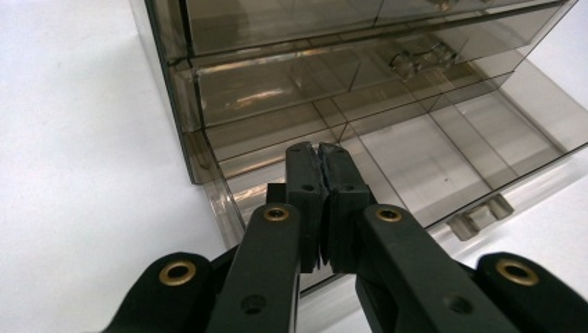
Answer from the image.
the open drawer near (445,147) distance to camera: 19cm
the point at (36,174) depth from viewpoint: 14cm
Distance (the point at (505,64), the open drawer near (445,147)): 8cm
